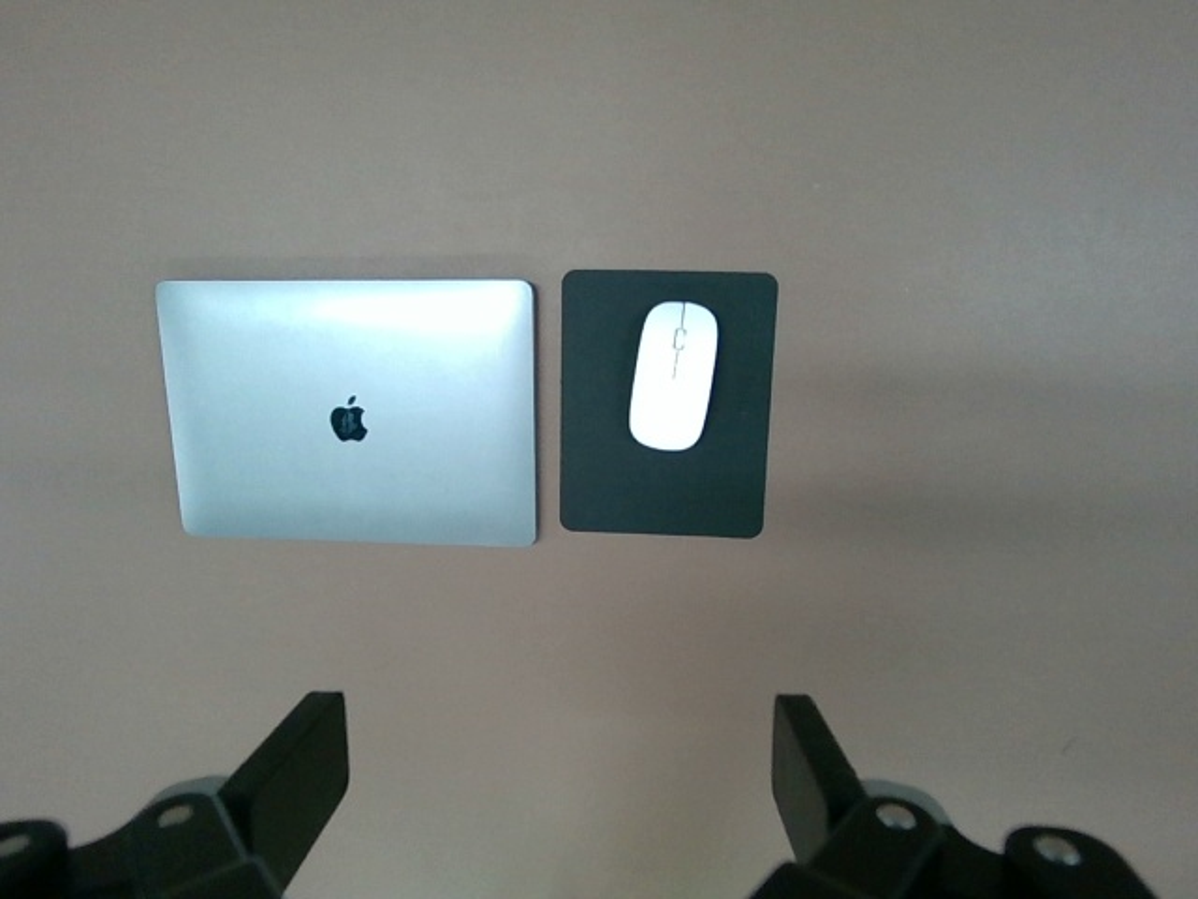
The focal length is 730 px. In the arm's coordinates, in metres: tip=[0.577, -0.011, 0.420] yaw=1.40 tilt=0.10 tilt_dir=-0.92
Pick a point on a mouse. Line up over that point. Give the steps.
Mouse: pixel (680, 336)
Spot straight below the gripper: (628, 449)
Offset right in the image ≈ 0.042 m
Offset up in the image ≈ 0.088 m
Image right, in the arm's axes = (cos(yaw), sin(yaw)) = (cos(1.40), sin(1.40)) = (0.170, 0.985)
Image up, in the arm's axes = (-sin(yaw), cos(yaw)) = (-0.985, 0.170)
Move = offset right * image right + offset up * image up = 0.042 * (0.170, 0.985) + 0.088 * (-0.985, 0.170) = (-0.080, 0.056) m
New position = tip + move = (0.577, -0.011) + (-0.080, 0.056) = (0.497, 0.045) m
Length of the move = sqrt((-0.080)^2 + 0.056^2) = 0.098 m
Lined up to begin with (within 0.02 m)? 0.098 >= 0.02, so no
